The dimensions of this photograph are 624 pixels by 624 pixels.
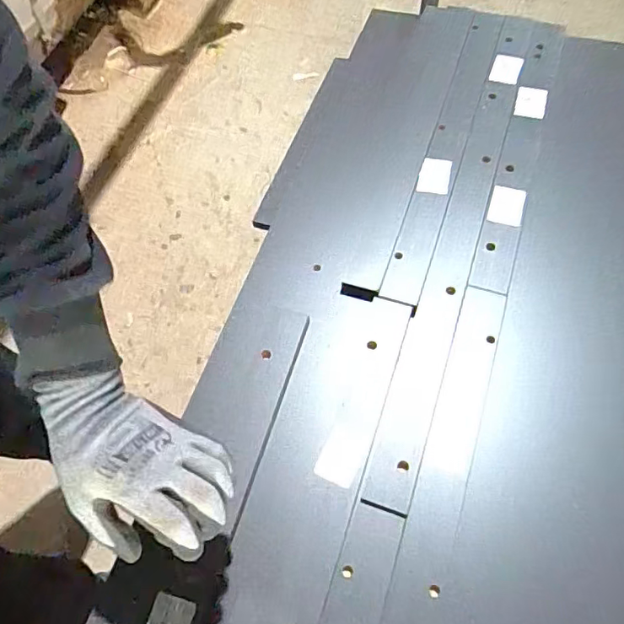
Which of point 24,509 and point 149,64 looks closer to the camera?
point 24,509

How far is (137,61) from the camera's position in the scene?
1.791 m

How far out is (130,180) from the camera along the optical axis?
1592 millimetres

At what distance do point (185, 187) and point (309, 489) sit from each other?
4.029ft

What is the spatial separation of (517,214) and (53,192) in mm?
551

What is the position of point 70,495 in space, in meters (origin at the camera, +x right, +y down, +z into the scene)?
(-0.182, 0.139, 0.393)

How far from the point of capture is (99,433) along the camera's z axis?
0.390m

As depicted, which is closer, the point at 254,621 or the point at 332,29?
the point at 254,621

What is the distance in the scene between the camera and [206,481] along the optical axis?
391mm

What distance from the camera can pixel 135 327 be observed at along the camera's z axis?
1.348 m

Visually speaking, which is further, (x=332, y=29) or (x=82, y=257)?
(x=332, y=29)

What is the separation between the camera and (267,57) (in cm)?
180.3

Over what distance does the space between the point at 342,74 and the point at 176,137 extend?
81.4cm

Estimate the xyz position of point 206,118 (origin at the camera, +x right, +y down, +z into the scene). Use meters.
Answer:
(-0.346, -0.634, 1.702)

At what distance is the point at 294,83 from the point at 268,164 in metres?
0.343

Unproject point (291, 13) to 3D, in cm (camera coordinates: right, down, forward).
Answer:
(-7.7, -110.5, 192.7)

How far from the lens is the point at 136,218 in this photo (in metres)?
1.522

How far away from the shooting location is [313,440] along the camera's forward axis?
57.1 centimetres

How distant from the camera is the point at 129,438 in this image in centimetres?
39.5

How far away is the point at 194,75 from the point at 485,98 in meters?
1.288

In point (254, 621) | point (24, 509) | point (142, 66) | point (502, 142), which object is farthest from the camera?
point (142, 66)

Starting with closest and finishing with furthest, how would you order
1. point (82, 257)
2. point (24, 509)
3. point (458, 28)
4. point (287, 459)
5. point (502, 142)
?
point (82, 257) < point (287, 459) < point (502, 142) < point (458, 28) < point (24, 509)

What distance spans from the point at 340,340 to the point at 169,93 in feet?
4.794
